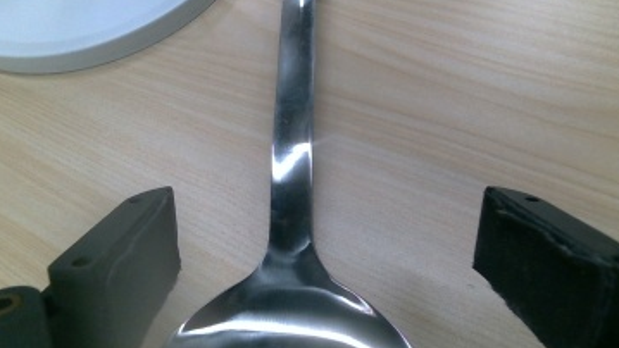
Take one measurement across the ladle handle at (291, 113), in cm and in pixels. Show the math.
True size ≈ 1.6 cm
Endpoints: (274, 113), (310, 114)
Apparent size = √((310 − 274)² + (114 − 113)²) = 36 px
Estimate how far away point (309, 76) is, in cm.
17.6
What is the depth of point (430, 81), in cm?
17.3
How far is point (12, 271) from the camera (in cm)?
15.4
